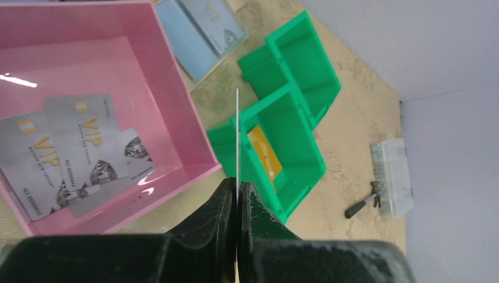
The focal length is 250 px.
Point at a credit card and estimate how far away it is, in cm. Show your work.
Pixel: (30, 162)
Endpoints: (8, 117), (65, 205)
Size in the image = sqrt((65 - 8)^2 + (205 - 117)^2) = 105 px
True size ≈ 8.5 cm
Distance from the camera = focal length * true size / size in the image = 250 * 8.5 / 105 = 20.2 cm
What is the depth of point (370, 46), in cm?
65.0
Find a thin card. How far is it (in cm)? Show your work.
Pixel: (80, 115)
Endpoints: (76, 96), (98, 183)
Size in the image = sqrt((98 - 76)^2 + (183 - 96)^2) = 90 px
True size ≈ 8.5 cm
Distance from the camera = focal length * true size / size in the image = 250 * 8.5 / 90 = 23.6 cm
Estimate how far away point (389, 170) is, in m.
0.646
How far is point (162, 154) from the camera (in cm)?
29.0
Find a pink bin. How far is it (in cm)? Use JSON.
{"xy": [82, 48], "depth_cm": 24.5}
